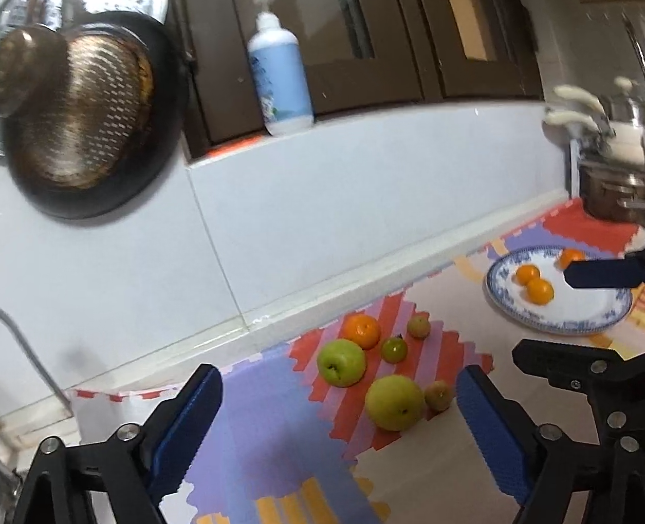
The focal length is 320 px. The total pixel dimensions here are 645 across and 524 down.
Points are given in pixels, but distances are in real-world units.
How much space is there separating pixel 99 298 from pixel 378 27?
53.4cm

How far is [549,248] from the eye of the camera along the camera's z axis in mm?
417

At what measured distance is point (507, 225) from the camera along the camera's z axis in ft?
1.585

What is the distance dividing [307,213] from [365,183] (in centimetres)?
8.3

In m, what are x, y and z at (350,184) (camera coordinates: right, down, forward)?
(0.033, -0.094, 0.377)

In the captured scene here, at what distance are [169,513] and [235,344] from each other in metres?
0.217

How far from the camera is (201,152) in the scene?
0.361m

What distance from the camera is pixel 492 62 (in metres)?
0.469

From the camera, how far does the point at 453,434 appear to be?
0.721 feet

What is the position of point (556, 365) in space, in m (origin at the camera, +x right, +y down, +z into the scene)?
(0.098, 0.042, 0.100)

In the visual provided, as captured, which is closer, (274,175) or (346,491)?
(346,491)

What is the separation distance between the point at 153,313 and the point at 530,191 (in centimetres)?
66.1

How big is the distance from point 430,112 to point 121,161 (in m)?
0.381

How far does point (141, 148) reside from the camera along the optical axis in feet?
0.818

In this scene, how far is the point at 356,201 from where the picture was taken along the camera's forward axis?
0.387m

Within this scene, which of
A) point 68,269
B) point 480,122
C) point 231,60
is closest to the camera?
point 68,269

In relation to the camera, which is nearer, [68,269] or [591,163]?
[68,269]

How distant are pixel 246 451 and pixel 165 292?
0.197 metres

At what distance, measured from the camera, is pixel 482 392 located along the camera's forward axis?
0.278ft

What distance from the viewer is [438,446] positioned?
0.214 metres

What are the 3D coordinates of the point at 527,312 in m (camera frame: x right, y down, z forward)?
(0.238, 0.056, 0.310)

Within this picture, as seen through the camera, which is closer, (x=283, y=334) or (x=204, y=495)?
(x=204, y=495)

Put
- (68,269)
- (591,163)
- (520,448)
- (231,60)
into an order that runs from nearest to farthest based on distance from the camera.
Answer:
1. (520,448)
2. (68,269)
3. (231,60)
4. (591,163)
